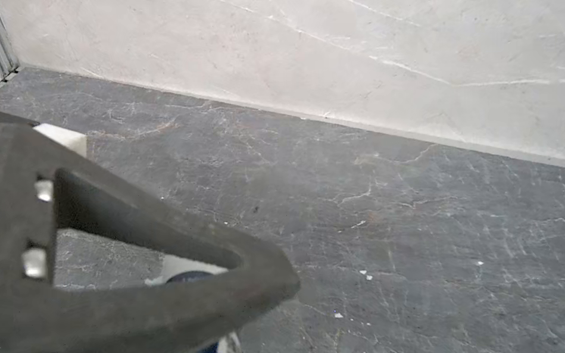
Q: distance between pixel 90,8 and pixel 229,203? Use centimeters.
approximately 38.8 cm
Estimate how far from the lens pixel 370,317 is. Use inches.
approximately 15.1 in
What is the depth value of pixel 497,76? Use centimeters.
approximately 52.1 cm
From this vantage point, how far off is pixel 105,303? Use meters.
approximately 0.068 m
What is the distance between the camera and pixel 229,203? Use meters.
approximately 0.466 m
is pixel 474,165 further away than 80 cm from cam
nope
